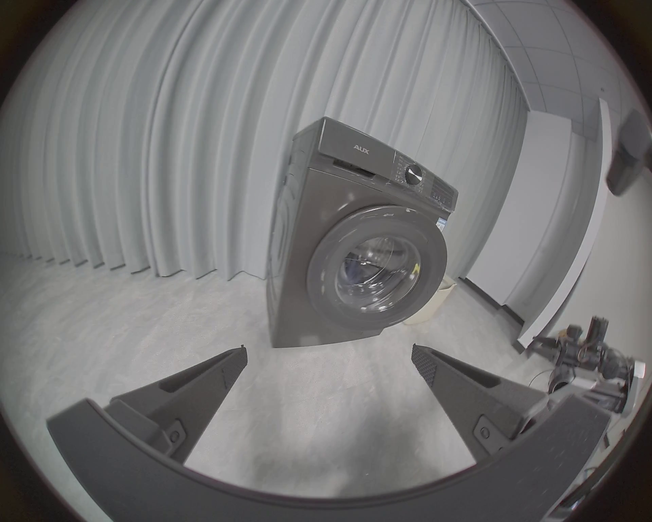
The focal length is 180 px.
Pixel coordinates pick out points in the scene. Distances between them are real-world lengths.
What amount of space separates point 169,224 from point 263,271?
597mm

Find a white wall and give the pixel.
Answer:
[542, 203]

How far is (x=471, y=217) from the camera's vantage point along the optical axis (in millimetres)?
1552

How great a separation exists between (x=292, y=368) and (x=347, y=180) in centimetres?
71.6

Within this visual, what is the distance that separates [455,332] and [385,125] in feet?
5.054

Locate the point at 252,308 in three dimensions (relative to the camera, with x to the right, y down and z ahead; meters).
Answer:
(-0.385, 0.252, 0.872)

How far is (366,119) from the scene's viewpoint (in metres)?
0.752

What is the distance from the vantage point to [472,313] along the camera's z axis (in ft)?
4.902

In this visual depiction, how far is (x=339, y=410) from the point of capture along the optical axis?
545 mm

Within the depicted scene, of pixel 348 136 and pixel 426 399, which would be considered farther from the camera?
pixel 426 399

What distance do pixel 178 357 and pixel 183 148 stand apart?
0.894 metres

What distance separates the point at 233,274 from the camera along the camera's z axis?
1.003m

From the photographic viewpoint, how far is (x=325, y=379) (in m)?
0.649

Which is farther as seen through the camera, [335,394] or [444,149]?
[444,149]

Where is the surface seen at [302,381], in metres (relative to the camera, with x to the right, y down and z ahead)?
(-0.091, 0.481, 0.619)

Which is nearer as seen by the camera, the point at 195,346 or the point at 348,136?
the point at 348,136

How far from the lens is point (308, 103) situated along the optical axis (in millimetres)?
658

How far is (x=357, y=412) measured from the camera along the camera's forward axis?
548 millimetres
